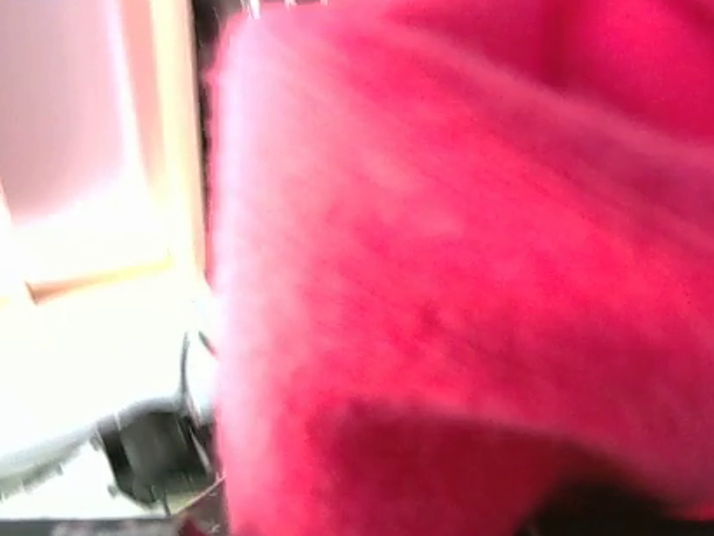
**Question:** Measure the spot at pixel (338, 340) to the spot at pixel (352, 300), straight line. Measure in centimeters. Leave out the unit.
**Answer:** 0.4

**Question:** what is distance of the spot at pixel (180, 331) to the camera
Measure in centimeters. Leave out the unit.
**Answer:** 95.2

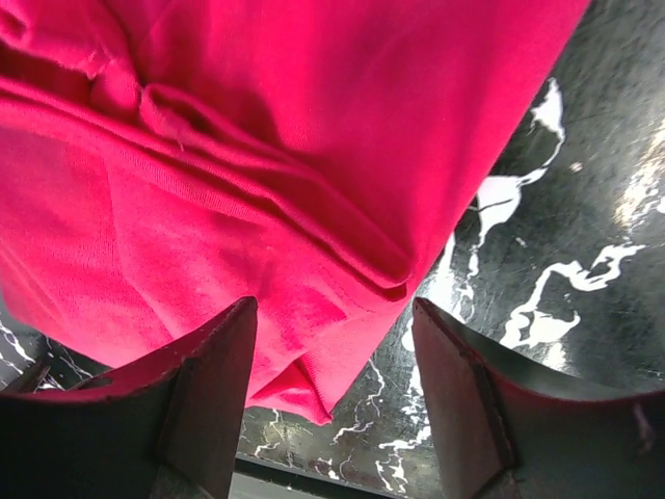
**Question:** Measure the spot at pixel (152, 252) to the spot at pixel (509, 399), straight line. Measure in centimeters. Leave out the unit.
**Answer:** 12.4

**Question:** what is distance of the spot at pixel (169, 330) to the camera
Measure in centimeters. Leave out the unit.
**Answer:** 16.7

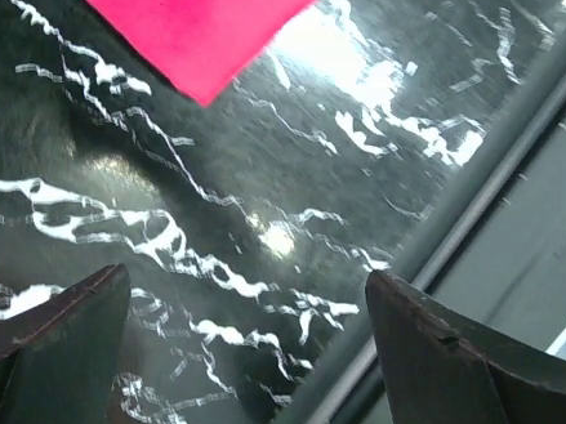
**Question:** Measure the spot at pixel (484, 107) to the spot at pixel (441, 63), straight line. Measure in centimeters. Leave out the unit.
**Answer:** 4.0

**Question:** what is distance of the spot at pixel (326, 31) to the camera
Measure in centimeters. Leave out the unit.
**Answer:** 25.0

